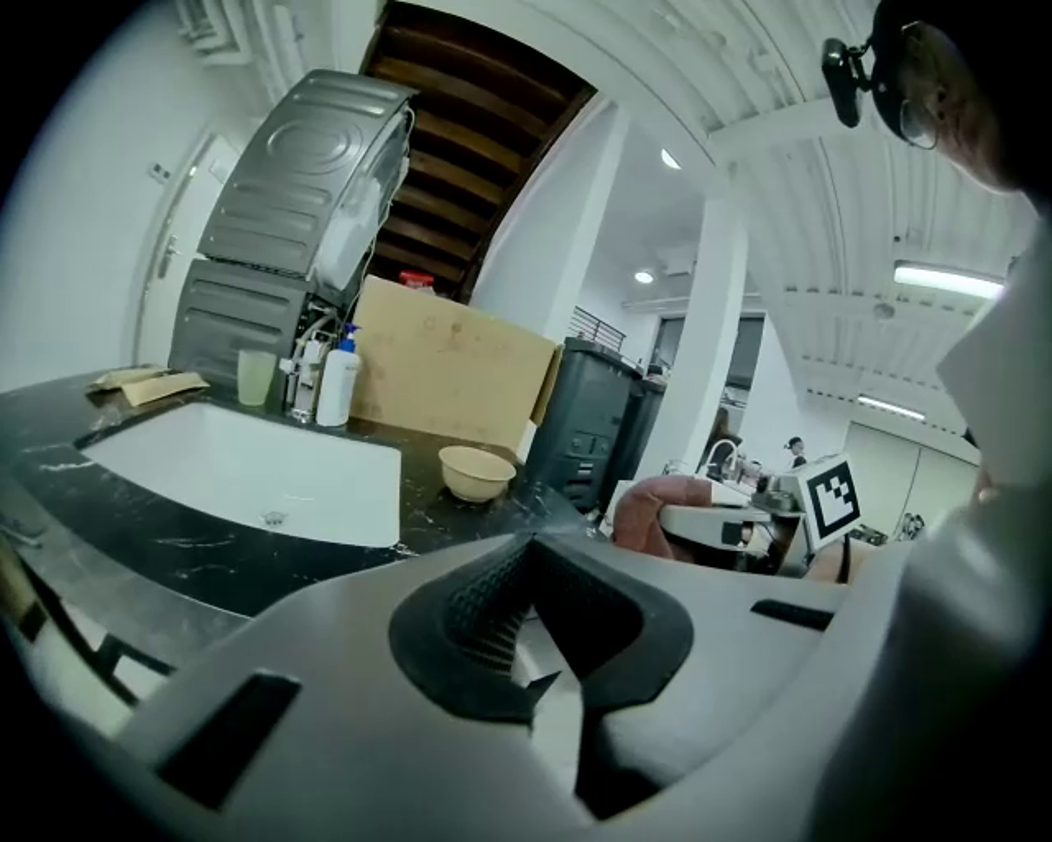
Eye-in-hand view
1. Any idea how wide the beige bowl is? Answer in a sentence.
The real-world width of the beige bowl is close to 93 mm.
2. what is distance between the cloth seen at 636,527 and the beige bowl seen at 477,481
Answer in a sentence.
In the real scene, the cloth seen at 636,527 and the beige bowl seen at 477,481 are separated by 204 mm, point to point.
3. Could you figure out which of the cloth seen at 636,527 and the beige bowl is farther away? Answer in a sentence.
For the cloth seen at 636,527 versus the beige bowl, the deeper object is the beige bowl.
